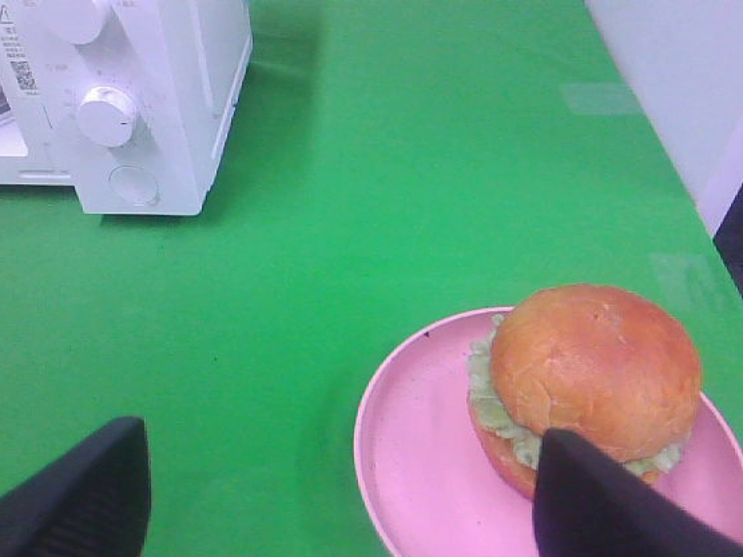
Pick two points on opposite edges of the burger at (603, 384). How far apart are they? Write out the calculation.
Real span ≈ 11.2 cm
Opposite edges: (469, 400), (702, 374)
Apparent span = √((702 - 469)² + (400 - 374)²) = 234 px
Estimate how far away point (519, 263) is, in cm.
49.1
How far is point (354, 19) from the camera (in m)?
0.771
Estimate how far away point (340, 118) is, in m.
0.631
